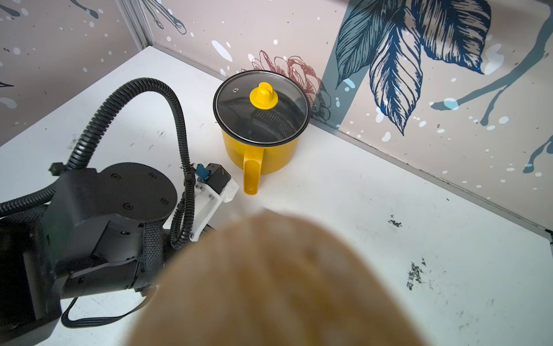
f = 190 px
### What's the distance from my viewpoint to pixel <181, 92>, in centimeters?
Approximately 50.4 cm.

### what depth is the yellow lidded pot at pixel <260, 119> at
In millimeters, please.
The camera is 328 mm from the yellow lidded pot at pixel <260, 119>.

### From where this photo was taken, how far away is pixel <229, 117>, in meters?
It's about 0.327 m away.

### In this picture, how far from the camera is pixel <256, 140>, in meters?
0.312 m from the camera.

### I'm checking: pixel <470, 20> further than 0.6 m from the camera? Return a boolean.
False

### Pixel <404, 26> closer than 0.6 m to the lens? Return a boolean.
True

